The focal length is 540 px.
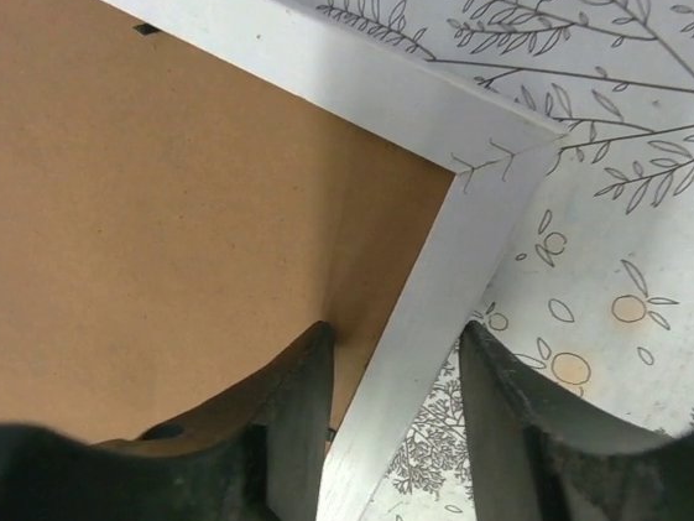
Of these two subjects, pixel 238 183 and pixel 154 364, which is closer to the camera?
pixel 238 183

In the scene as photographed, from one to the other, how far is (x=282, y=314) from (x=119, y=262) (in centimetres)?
5.8

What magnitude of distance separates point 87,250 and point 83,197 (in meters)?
0.018

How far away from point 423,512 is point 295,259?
102 millimetres

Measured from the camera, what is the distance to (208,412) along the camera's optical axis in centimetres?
8.6

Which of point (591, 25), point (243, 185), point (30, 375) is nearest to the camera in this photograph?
point (591, 25)

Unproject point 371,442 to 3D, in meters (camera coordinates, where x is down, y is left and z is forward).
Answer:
(0.056, -0.008, 0.165)

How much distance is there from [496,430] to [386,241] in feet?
0.221

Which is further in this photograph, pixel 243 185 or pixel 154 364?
pixel 154 364

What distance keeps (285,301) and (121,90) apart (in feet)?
0.248

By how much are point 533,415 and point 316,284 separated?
0.282 feet

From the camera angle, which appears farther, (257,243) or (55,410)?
(55,410)

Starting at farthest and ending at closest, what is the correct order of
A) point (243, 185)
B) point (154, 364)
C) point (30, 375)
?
point (30, 375) → point (154, 364) → point (243, 185)

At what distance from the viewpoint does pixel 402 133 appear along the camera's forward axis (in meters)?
0.132

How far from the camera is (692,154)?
0.397 feet

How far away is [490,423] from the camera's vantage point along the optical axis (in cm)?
9.3

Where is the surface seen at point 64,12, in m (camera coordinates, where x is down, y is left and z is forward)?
(-0.069, 0.079, 0.158)

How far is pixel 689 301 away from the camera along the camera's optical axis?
0.130 metres

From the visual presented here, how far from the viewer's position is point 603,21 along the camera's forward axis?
0.397ft

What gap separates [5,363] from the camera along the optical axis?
0.212 meters

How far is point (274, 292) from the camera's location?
16.0 cm

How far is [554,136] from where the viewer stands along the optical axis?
4.78 inches

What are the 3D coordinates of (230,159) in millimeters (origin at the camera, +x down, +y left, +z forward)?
(-28, 32, 153)
